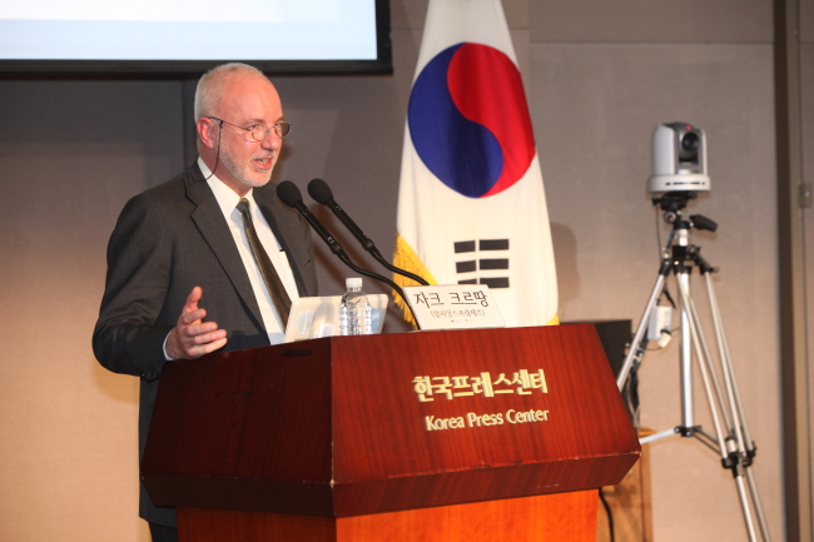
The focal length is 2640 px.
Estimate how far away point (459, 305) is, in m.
5.540
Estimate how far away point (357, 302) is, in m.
5.960
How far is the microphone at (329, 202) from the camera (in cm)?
617.6
